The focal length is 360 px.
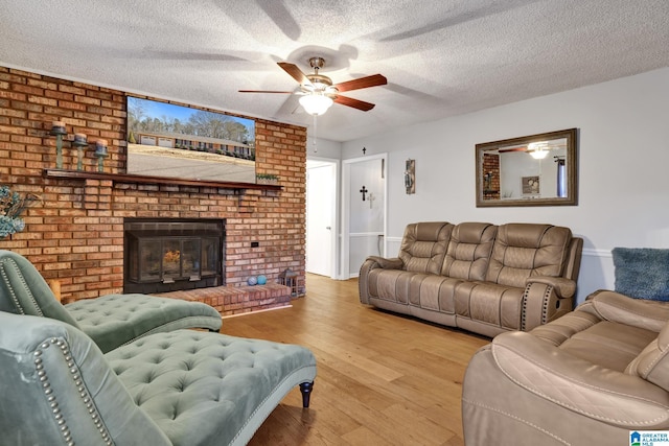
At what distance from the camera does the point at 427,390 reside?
2271 mm

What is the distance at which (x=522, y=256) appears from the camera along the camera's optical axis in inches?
141

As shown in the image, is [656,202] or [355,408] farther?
[656,202]

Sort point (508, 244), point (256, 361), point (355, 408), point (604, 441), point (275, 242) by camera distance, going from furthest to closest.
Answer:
1. point (275, 242)
2. point (508, 244)
3. point (355, 408)
4. point (256, 361)
5. point (604, 441)

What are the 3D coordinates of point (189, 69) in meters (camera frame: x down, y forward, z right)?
(-1.37, 3.22, -1.29)

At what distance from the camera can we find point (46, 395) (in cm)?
71

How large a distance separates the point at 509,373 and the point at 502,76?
116 inches

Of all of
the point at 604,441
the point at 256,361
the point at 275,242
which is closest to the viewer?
the point at 604,441

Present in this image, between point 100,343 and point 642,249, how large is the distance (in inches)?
159

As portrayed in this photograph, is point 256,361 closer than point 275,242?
Yes

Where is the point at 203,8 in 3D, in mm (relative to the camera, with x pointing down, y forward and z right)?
(-1340, 2264, -821)

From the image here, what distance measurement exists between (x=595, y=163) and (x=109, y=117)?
485 cm

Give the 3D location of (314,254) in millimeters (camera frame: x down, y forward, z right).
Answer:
(593, 6840, -385)

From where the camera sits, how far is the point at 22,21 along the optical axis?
2.43 m

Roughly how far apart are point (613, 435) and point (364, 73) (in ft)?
9.91

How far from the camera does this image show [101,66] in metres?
3.16

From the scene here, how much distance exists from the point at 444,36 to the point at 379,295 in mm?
2634

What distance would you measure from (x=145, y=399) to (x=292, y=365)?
26.6 inches

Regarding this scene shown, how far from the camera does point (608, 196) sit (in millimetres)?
3443

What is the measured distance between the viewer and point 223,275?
4.42 metres

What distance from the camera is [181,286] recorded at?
412cm

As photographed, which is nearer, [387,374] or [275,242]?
[387,374]

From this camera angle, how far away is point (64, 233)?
11.2ft
